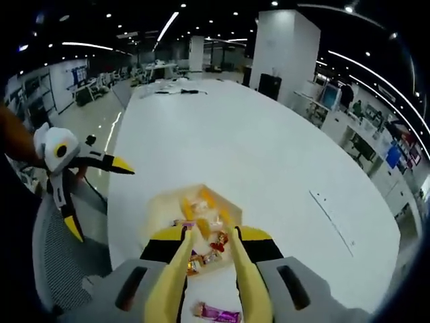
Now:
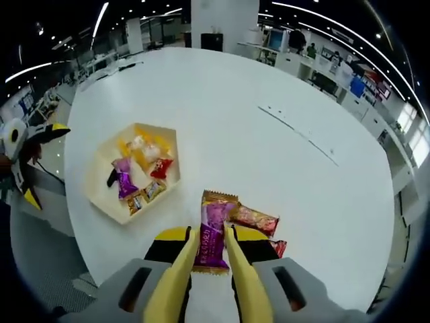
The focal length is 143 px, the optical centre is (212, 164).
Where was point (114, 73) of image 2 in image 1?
[175, 94]
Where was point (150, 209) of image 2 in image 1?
[202, 272]
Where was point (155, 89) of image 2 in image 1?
[219, 139]
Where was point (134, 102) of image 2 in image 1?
[197, 147]
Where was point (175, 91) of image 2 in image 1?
[239, 151]
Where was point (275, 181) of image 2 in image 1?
hidden
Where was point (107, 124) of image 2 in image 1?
[166, 161]
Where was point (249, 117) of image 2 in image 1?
[300, 203]
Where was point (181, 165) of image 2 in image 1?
hidden
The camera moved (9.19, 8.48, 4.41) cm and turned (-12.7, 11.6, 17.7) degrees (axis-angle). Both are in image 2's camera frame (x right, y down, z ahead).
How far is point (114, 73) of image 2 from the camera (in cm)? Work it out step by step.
Match in image 1: (175, 94)
Lens distortion: too large to triangulate
Depth by eye ≈ 72.1 cm
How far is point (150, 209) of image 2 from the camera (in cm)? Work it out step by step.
Match in image 1: (202, 272)
Lens distortion: too large to triangulate
Depth by eye ≈ 21.2 cm
